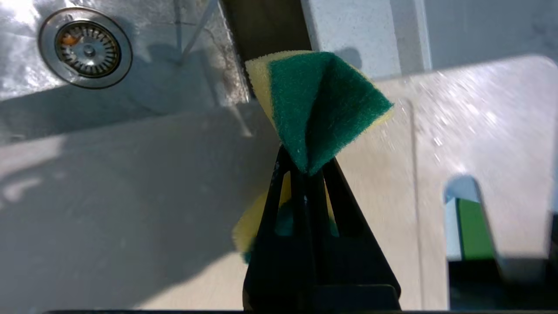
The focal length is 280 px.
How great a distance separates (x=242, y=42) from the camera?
0.530 m

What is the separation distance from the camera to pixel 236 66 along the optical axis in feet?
1.899

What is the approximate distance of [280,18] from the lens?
0.431m

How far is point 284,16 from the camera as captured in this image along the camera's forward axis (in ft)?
1.385

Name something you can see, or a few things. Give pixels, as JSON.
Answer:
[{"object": "round drain", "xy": [85, 48]}]
